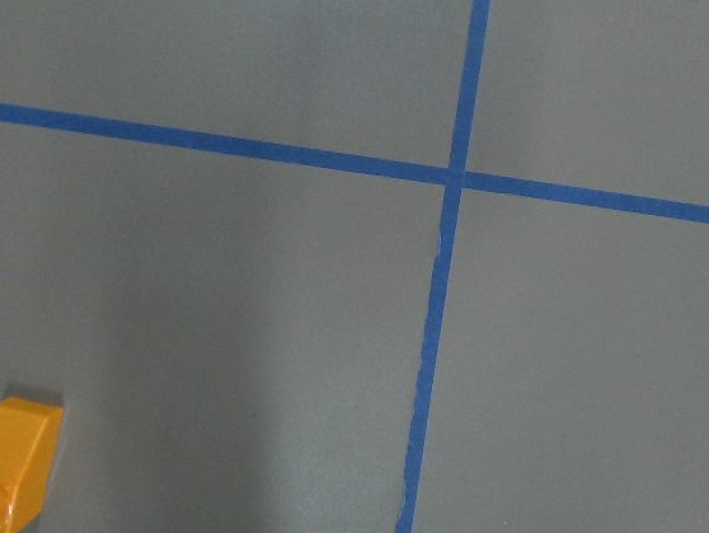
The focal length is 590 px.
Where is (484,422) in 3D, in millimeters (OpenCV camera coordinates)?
(78, 94, 350)

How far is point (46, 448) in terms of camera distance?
0.326m

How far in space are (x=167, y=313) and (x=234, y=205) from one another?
7.3 centimetres

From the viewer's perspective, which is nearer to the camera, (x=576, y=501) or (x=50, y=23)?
(x=50, y=23)

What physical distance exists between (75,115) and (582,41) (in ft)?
0.966

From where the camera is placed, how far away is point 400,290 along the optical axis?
345mm

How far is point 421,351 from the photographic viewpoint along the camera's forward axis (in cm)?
34.7

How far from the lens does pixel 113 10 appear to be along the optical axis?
333 mm

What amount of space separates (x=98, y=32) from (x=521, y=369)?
311mm

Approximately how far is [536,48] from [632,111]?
6.8 centimetres

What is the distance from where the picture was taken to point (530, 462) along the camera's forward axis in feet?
1.156

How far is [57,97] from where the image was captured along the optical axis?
33.3 cm

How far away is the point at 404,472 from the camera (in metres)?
0.349

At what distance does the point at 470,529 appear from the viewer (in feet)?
1.155

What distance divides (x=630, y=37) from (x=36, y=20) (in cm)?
34.0

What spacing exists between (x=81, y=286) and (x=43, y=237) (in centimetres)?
3.5

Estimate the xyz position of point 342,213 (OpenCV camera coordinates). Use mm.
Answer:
(-7, -31, 342)

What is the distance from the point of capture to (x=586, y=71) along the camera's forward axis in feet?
1.135

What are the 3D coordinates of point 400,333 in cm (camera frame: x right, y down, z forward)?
(2.7, 4.0, 34.6)
